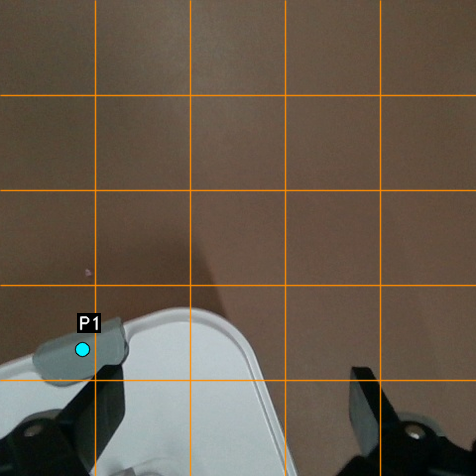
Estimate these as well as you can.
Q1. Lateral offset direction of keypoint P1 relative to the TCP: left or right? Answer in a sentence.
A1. Keypoint P1 is positioned to the gripper's left.

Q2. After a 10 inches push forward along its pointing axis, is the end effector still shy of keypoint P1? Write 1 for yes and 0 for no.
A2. 0

